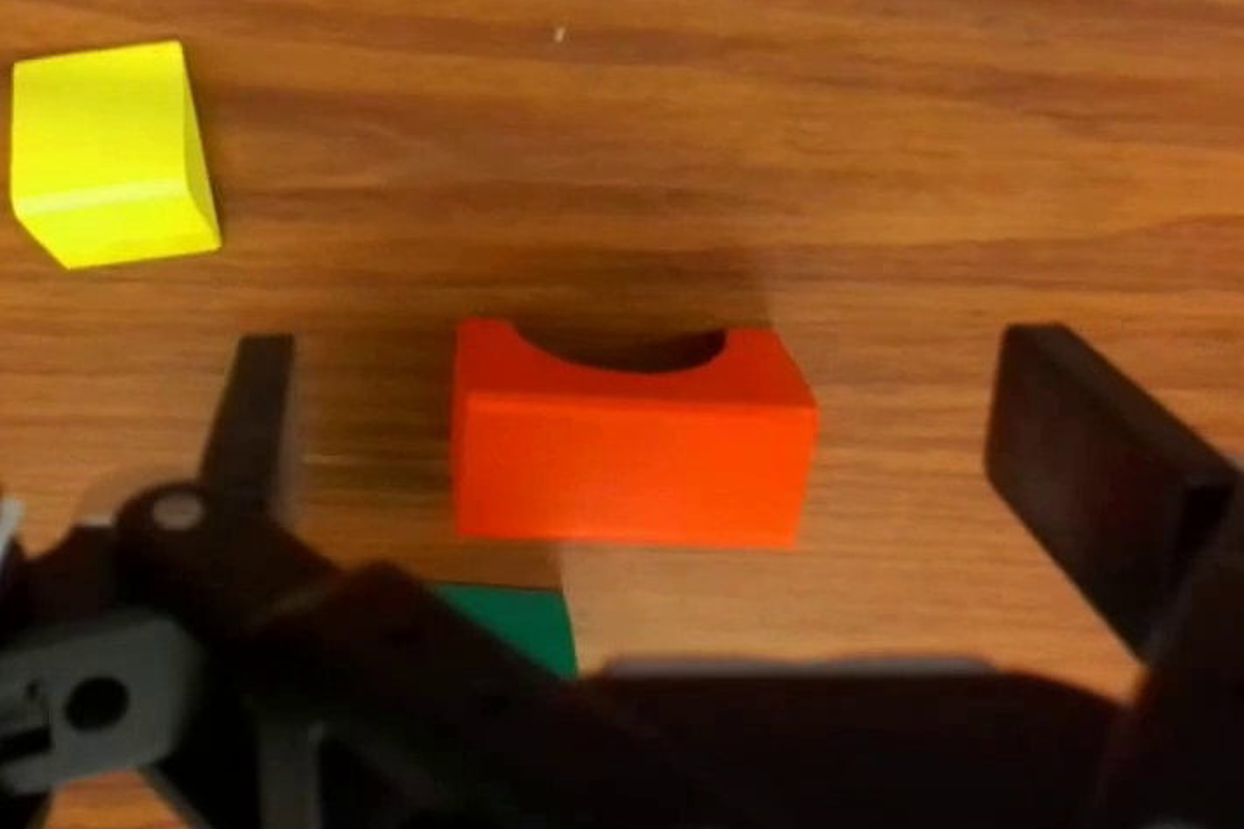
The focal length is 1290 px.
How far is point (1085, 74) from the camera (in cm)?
22.1
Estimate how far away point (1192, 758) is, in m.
0.076
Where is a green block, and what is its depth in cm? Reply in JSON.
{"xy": [540, 603], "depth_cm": 25.8}
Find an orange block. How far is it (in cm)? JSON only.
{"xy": [601, 454], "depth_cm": 20.3}
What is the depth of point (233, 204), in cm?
22.9
